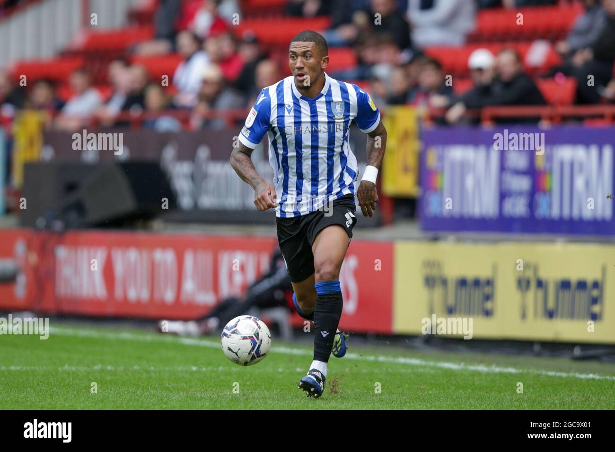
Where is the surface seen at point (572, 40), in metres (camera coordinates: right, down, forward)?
(3.28, -2.29, 13.21)

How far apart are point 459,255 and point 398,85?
2.64 m

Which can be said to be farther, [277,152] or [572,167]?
[572,167]

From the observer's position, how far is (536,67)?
14.0 metres

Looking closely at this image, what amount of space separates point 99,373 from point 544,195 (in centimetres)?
500

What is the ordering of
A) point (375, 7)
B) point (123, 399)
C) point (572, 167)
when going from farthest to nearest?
point (375, 7), point (572, 167), point (123, 399)

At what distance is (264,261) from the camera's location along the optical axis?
12.4 metres

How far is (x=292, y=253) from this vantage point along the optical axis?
7785 mm

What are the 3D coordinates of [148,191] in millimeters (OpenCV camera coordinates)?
(-1997, -430, 13406)

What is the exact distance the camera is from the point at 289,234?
776 centimetres

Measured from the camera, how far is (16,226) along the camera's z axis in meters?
14.4

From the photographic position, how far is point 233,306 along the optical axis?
12055 millimetres

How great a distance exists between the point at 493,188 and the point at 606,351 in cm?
210

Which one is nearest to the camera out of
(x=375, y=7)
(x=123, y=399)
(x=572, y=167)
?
(x=123, y=399)

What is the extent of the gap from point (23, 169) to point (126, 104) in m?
2.02

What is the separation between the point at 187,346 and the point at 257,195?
4.04m

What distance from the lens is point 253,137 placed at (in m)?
7.57

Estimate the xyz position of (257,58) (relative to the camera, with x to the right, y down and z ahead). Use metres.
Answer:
(-0.70, -2.37, 15.09)

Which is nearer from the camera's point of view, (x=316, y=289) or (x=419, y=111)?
(x=316, y=289)

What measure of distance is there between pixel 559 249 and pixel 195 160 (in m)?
5.07

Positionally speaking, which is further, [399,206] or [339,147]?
[399,206]

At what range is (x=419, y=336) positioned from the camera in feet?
37.3

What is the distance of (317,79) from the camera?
757 centimetres
